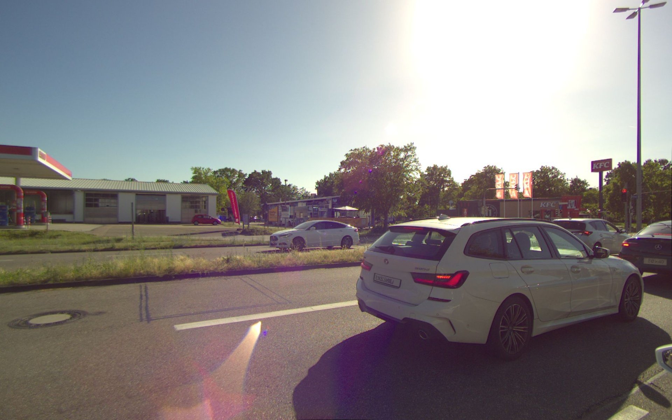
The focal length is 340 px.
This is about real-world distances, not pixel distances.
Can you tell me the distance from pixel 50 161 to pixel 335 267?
3342 centimetres

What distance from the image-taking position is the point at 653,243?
766cm

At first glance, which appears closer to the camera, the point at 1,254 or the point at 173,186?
the point at 1,254

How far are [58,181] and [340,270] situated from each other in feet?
179

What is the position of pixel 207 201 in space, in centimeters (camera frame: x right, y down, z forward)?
(-2074, -162, 5461)

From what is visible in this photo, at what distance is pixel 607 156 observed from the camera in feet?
255

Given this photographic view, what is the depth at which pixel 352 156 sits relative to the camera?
103ft

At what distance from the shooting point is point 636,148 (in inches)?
853

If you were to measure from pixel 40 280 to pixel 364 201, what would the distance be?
2749cm

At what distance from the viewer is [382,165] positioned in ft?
101

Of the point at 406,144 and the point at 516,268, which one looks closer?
the point at 516,268

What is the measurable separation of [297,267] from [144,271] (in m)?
3.54

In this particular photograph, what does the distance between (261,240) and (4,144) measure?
20926mm

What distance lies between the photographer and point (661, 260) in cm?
758

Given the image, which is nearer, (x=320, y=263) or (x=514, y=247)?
(x=514, y=247)

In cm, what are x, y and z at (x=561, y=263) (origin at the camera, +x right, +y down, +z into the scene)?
(271, 59, 418)

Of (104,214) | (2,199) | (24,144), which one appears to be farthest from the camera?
(104,214)

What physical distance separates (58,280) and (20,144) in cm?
2697

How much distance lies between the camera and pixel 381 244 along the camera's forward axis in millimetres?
4038

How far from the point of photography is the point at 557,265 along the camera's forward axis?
4108 millimetres

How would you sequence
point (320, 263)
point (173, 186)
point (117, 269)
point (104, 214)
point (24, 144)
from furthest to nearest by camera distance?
1. point (173, 186)
2. point (104, 214)
3. point (24, 144)
4. point (320, 263)
5. point (117, 269)

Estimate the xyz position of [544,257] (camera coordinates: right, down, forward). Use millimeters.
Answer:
(2424, 508, 4067)

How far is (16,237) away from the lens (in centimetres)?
2026
